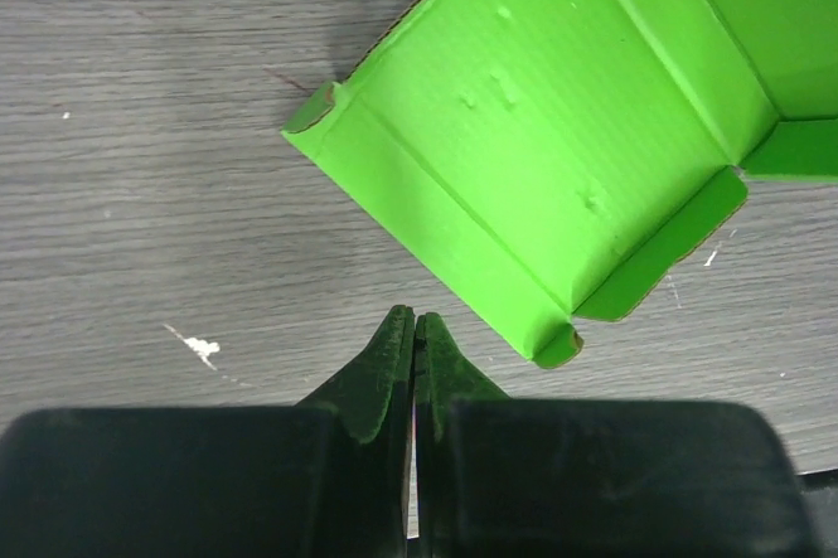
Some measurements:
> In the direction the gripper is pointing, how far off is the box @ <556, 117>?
2.8 in
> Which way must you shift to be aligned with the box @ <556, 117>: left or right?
Right
